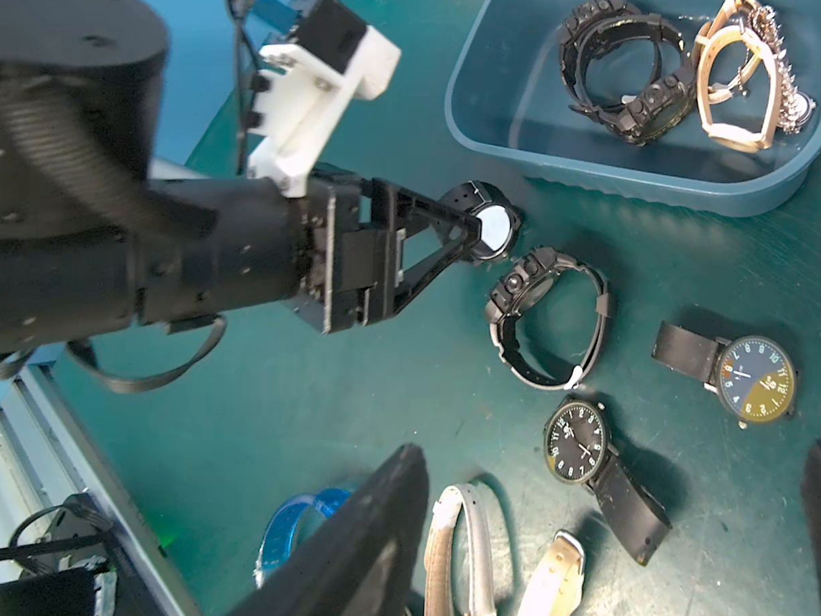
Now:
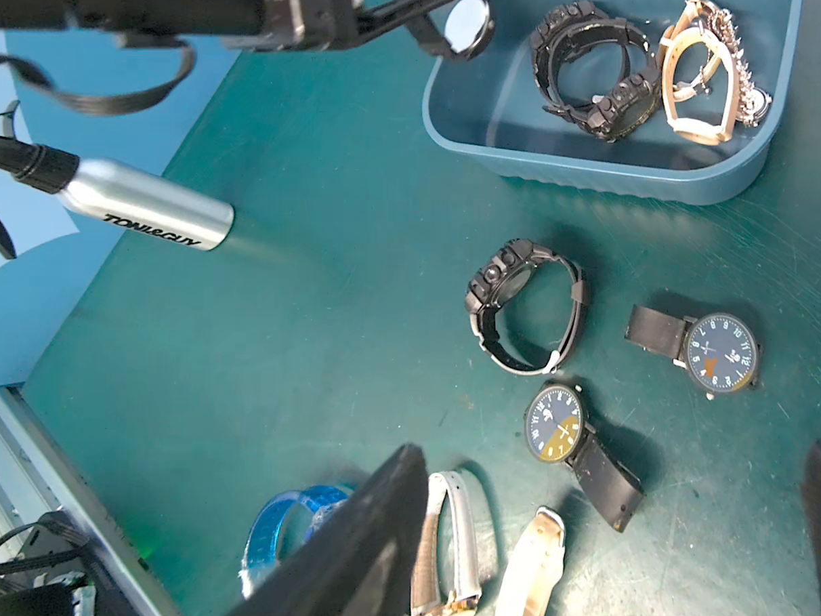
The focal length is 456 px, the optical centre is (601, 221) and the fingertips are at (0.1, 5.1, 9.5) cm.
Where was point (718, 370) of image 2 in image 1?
[752, 397]
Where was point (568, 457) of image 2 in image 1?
[589, 478]
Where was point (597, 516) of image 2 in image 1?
[618, 542]
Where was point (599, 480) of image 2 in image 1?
[622, 508]
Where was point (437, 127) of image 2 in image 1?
[459, 124]
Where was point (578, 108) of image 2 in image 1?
[607, 109]
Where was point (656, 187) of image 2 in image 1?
[689, 197]
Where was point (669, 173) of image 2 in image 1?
[705, 185]
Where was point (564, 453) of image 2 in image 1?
[585, 475]
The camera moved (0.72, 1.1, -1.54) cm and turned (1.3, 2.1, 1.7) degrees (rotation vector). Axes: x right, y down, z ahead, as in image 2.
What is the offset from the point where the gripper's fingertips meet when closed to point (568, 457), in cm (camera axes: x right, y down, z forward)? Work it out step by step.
Match in image 1: (589, 478)
Lens distortion: small
With the camera's turn undone = (589, 478) rotated by (-1.3, -2.1, -1.7) degrees = (580, 493)
Shift in y = 493 - 457 = 36 px
Pixels from centre = 493 - 221 = 272 px
Depth = (focal length * move down - pixels from centre * move ahead) / shift = (456 * 1.1 - 272 * (-1.54)) / 36 = (501.6 - (-418.88)) / 36 = 920.48 / 36 = 25.6 cm
Right of the camera ~ -1.8 cm
Down from the camera ~ 12.3 cm
Offset = (right, down, depth) - fingertips = (-1.8, 12.3, 25.6) - (0.1, 5.1, 9.5) = (-1.9, 7.2, 16.1) cm
Would the fingertips close on that exact spot? no
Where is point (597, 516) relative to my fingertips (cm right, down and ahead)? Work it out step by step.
Match in image 1: (618, 542)
Lens distortion: small
With the camera's turn undone = (618, 542) rotated by (-1.3, -2.1, -1.7) degrees = (611, 557)
Shift in y = 557 - 516 = 41 px
Pixels from centre = 557 - 221 = 336 px
Depth = (focal length * move down - pixels from centre * move ahead) / shift = (456 * 1.1 - 336 * (-1.54)) / 41 = (501.6 - (-517.44)) / 41 = 1019.04 / 41 = 24.9 cm
Right of the camera ~ -0.2 cm
Down from the camera ~ 15.0 cm
Offset = (right, down, depth) - fingertips = (-0.2, 15.0, 24.9) - (0.1, 5.1, 9.5) = (-0.3, 9.9, 15.4) cm
Would the fingertips close on that exact spot? no
